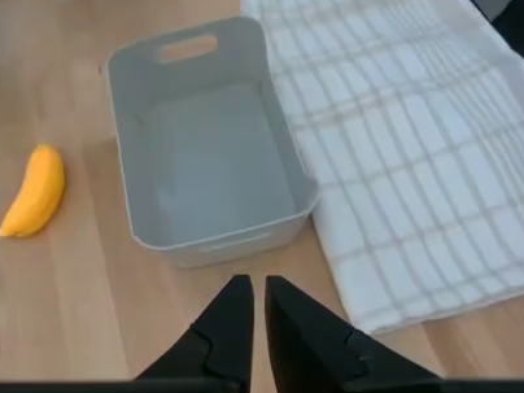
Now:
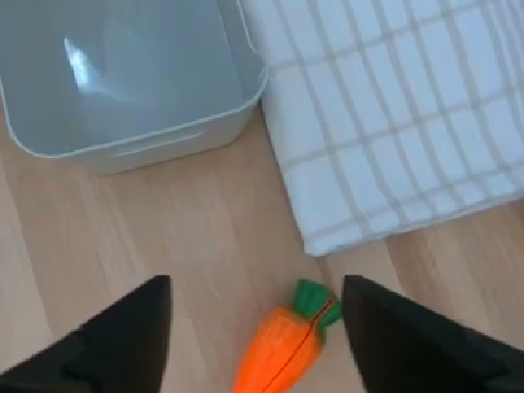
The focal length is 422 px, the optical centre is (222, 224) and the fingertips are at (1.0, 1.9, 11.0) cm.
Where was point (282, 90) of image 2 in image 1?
[327, 203]
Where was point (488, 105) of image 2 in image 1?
[496, 215]
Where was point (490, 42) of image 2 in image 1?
[491, 168]
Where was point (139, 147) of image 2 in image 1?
[223, 243]
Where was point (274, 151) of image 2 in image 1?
[323, 251]
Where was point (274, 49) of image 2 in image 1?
[319, 174]
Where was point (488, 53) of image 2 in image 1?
[490, 176]
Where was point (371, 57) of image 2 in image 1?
[396, 180]
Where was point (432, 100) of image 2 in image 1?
[449, 211]
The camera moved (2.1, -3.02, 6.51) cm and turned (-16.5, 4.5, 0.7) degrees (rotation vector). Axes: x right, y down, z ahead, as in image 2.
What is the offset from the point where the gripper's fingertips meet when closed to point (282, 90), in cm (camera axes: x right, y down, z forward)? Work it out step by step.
In image 1: (327, 203)
Lens distortion: small, but there's too little parallax to triangulate reliably
Estimated depth ≈ 26.7 cm
Right of the camera = (x − centre x) × depth / focal length = (282 − 222) × 26.7 / 422 = 3.8 cm
Down from the camera = (y − centre y) × depth / focal length = (90 − 224) × 26.7 / 422 = -8.5 cm
Offset = (right, down, depth) − fingertips = (3.8, -8.5, 26.7) − (1.0, 1.9, 11.0) = (2.8, -10.4, 15.7) cm
If I closed now, would that point be between the fingertips? no
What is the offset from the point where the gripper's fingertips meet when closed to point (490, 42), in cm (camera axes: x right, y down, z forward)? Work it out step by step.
In image 1: (491, 168)
Lens distortion: small
With the camera's turn undone = (491, 168) rotated by (16.5, -4.5, -0.7) degrees = (465, 38)
Shift in x = 465 − 490 = -25 px
Pixels from centre = 465 − 222 = 243 px
Depth = (focal length × move right − pixels from centre × move ahead) / shift = (422 × 2.1 − 243 × 6.51) / (-25) = (886.2 − 1581.93) / (-25) = -695.73 / (-25) = 27.8 cm
Right of the camera ≈ 18.0 cm
Down from the camera ≈ -12.2 cm
Offset = (right, down, depth) − fingertips = (18.0, -12.2, 27.8) − (1.0, 1.9, 11.0) = (17.0, -14.1, 16.8) cm
If I closed now, would that point be between the fingertips? no
